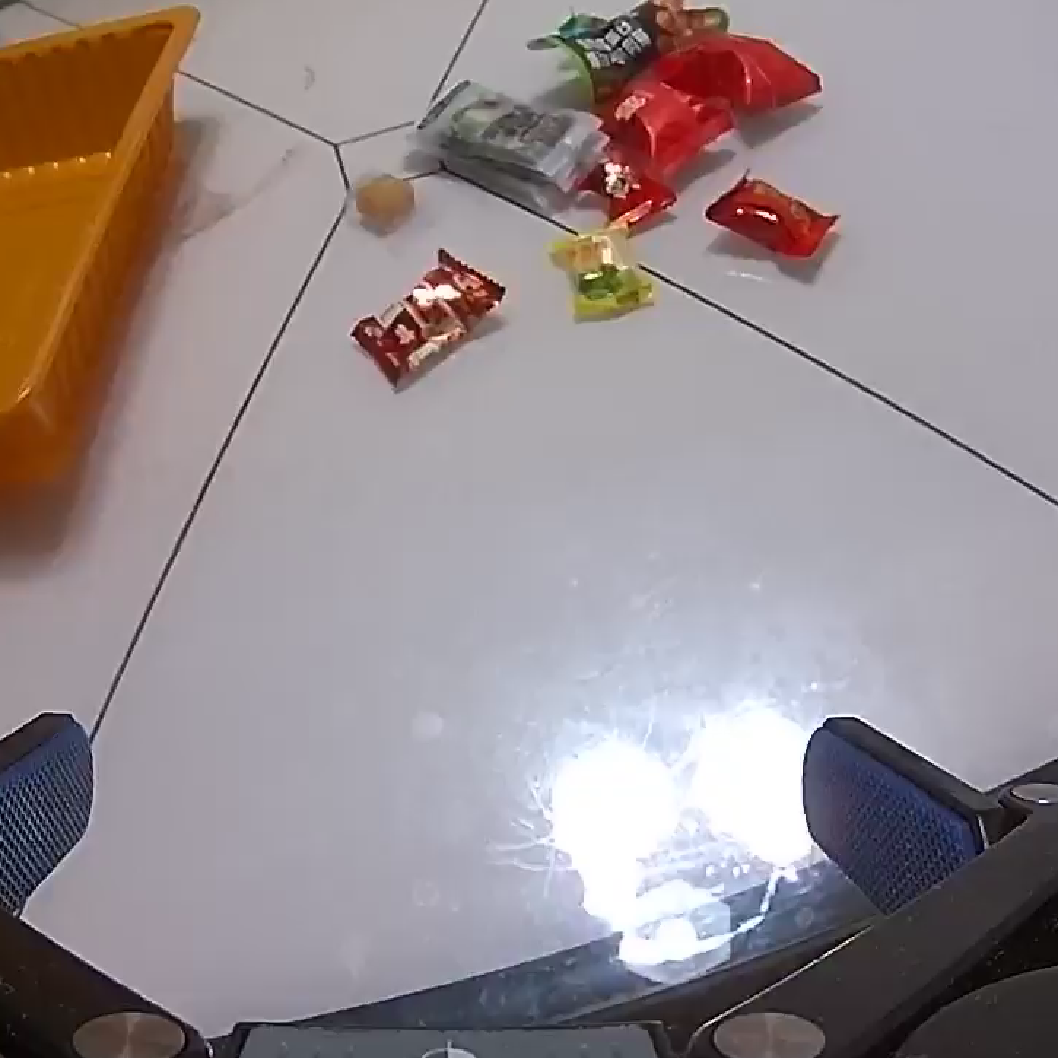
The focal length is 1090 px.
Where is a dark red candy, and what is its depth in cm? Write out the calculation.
Location: (429, 317)
Endpoints: (375, 364), (480, 271)
Span in the image = sqrt((480 - 375)^2 + (364 - 271)^2) = 140 px
Real span ≈ 5.5 cm
Distance = focal length * real span / span in the image = 1090 * 5.5 / 140 = 42.8 cm
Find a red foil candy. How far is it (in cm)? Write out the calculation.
Location: (772, 218)
Endpoints: (719, 197), (828, 247)
Span in the image = sqrt((828 - 719)^2 + (247 - 197)^2) = 120 px
Real span ≈ 4.8 cm
Distance = focal length * real span / span in the image = 1090 * 4.8 / 120 = 43.6 cm
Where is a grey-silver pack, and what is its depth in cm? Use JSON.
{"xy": [510, 134], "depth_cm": 46.3}
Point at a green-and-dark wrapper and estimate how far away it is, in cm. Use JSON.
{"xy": [634, 32], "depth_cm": 48.9}
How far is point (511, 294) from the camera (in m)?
0.437
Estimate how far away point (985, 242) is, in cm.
41.0
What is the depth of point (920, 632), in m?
0.316
